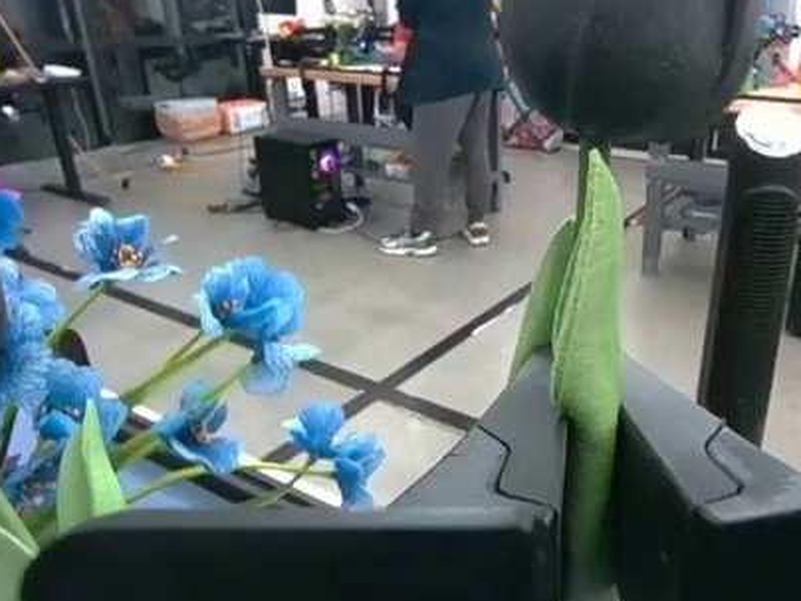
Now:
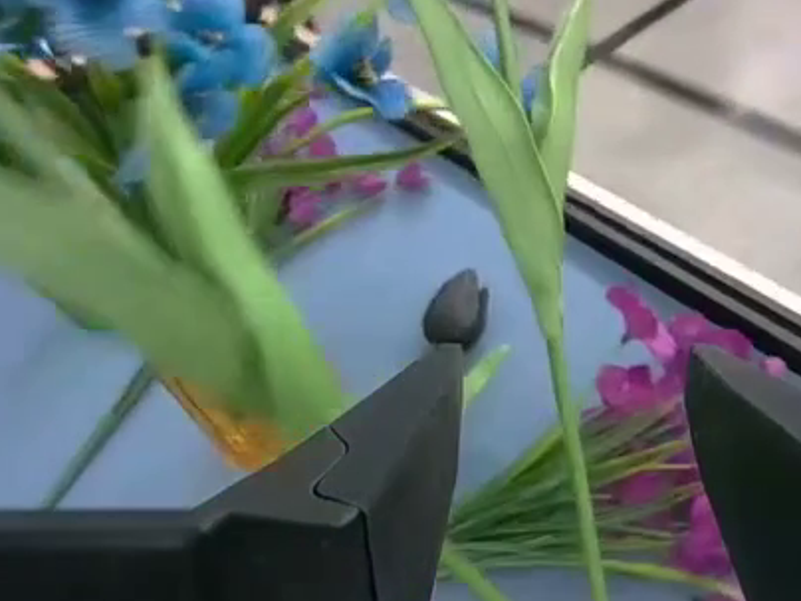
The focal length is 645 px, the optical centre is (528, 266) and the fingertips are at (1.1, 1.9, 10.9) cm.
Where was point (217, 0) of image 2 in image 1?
[75, 382]
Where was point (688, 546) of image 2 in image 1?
out of view
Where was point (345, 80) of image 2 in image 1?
[180, 442]
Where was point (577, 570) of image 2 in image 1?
out of view
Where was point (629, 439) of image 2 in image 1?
out of view
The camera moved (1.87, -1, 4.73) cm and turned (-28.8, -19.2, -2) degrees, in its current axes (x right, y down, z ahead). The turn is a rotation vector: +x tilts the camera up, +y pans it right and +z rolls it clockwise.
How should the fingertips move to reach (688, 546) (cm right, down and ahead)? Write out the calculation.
In image 1: out of view, so can't triangulate
Estimated depth ≈ 24.8 cm
Right of the camera = (x - centre x) · depth / focal length = (688 - 528) · 24.8 / 645 = 6.2 cm
Down from the camera = (y - centre y) · depth / focal length = (546 - 266) · 24.8 / 645 = 10.8 cm
From the fingertips = (right, down, depth) - fingertips = (6.2, 10.8, 24.8) - (1.1, 1.9, 10.9) = (5.1, 8.9, 13.9) cm
Between the fingers? no
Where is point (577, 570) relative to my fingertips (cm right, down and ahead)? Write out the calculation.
In image 1: out of view, so can't triangulate
Estimated depth ≈ 25.9 cm
Right of the camera = (x - centre x) · depth / focal length = (577 - 528) · 25.9 / 645 = 2.0 cm
Down from the camera = (y - centre y) · depth / focal length = (570 - 266) · 25.9 / 645 = 12.2 cm
From the fingertips = (right, down, depth) - fingertips = (2.0, 12.2, 25.9) - (1.1, 1.9, 10.9) = (0.9, 10.3, 15.0) cm
Between the fingers? no
